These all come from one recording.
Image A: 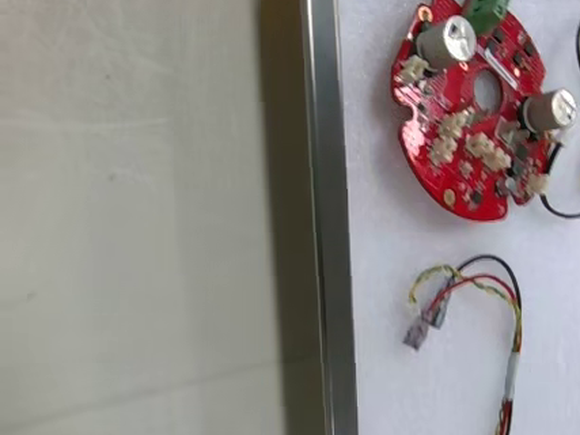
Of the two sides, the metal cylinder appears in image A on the right.
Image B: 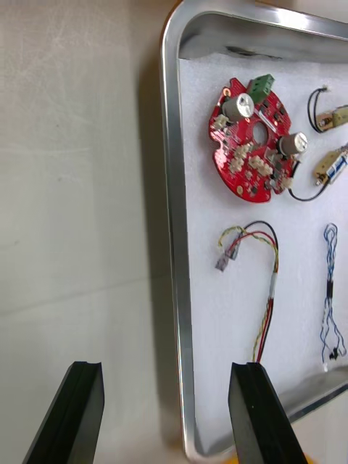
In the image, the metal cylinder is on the right.
